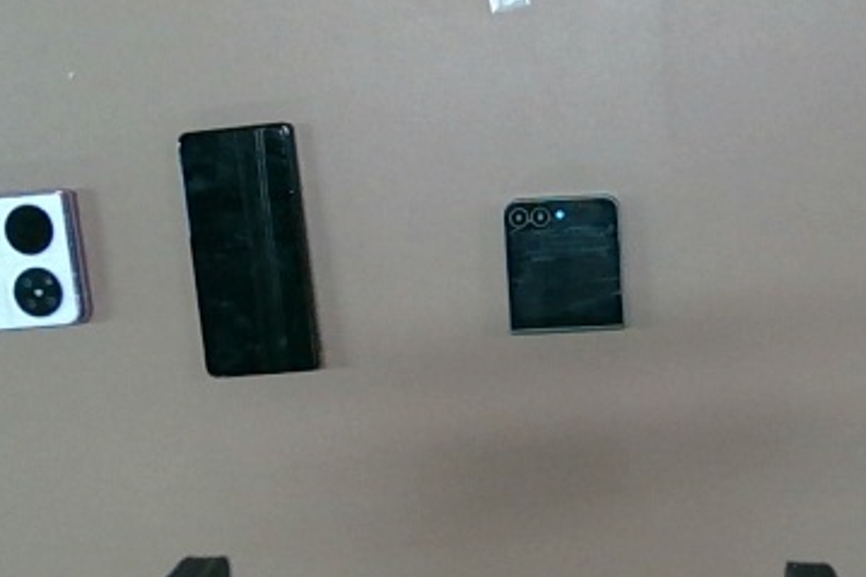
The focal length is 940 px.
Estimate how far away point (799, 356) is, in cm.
59.0
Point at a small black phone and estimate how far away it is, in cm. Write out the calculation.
Position in the image: (259, 327)
Opposite edges: (235, 129), (265, 373)
Apparent size = √((265 - 235)² + (373 - 129)²) = 246 px
True size ≈ 15.5 cm
Distance from the camera = focal length × true size / apparent size = 940 × 15.5 / 246 = 59.2 cm
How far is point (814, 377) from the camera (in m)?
0.59
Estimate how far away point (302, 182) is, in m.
0.59
